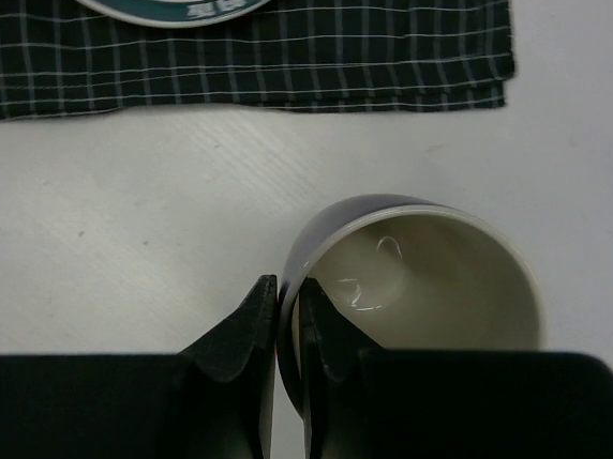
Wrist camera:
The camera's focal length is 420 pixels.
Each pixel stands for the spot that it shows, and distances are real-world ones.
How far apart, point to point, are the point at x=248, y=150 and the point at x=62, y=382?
~238 millimetres

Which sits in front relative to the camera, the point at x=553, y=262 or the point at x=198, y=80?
The point at x=198, y=80

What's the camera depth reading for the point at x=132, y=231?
~255 millimetres

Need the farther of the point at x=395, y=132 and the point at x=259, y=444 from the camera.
The point at x=395, y=132

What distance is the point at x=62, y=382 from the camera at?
~32 millimetres

